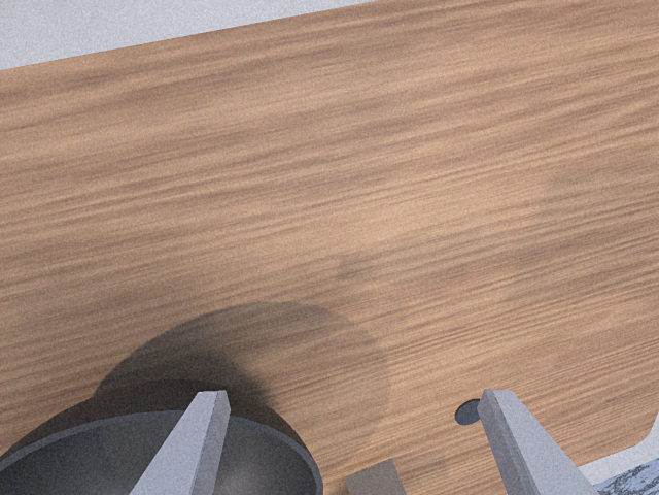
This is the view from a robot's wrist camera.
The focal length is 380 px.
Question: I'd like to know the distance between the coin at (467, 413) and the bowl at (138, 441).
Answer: About 19.3 cm

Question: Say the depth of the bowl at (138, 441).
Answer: About 18.7 cm

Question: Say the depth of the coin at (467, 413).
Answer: About 24.5 cm

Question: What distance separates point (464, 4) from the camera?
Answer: About 13.6 cm

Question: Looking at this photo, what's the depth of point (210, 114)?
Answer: About 13.3 cm

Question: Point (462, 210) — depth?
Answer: About 17.6 cm

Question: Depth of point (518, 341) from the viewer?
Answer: About 22.8 cm

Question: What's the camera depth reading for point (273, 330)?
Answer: About 18.1 cm

